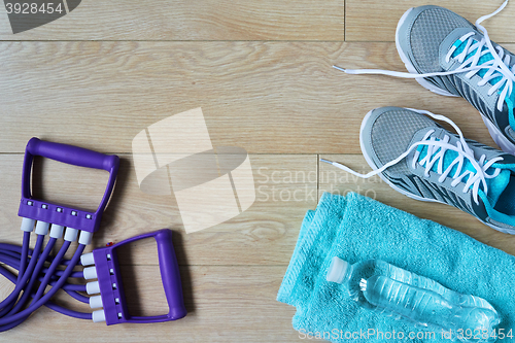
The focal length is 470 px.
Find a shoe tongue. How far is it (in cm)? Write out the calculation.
Location: (467, 166)
Opposite edges: (418, 148), (505, 187)
Size in pixels = √((505 - 418)² + (187 - 148)²) = 95 px
True size ≈ 11.6 cm
Distance from the camera = focal length · true size / size in pixels = 470 · 11.6 / 95 = 57.4 cm
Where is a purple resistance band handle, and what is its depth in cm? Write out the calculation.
Location: (59, 209)
Opposite edges: (18, 213), (114, 155)
Size in pixels = √((114 - 18)² + (213 - 155)²) = 112 px
True size ≈ 14.5 cm
Distance from the camera = focal length · true size / size in pixels = 470 · 14.5 / 112 = 60.8 cm
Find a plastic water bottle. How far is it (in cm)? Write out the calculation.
Location: (415, 298)
Opposite edges: (329, 269), (493, 327)
Size in pixels = √((493 - 329)² + (327 - 269)²) = 174 px
True size ≈ 21.3 cm
Distance from the camera = focal length · true size / size in pixels = 470 · 21.3 / 174 = 57.5 cm
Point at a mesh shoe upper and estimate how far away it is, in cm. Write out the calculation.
Location: (433, 35)
Opposite edges: (417, 64), (446, 9)
Size in pixels = √((446 - 417)² + (64 - 9)²) = 62 px
True size ≈ 8.0 cm
Distance from the camera = focal length · true size / size in pixels = 470 · 8.0 / 62 = 60.6 cm
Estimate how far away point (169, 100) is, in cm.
63.6
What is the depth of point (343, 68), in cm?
63.3
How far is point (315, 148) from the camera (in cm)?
63.3
